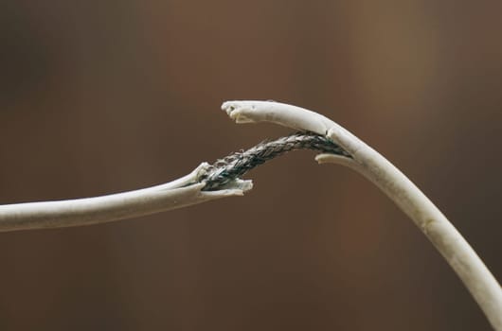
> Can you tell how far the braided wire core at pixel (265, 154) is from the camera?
about 0.116 m
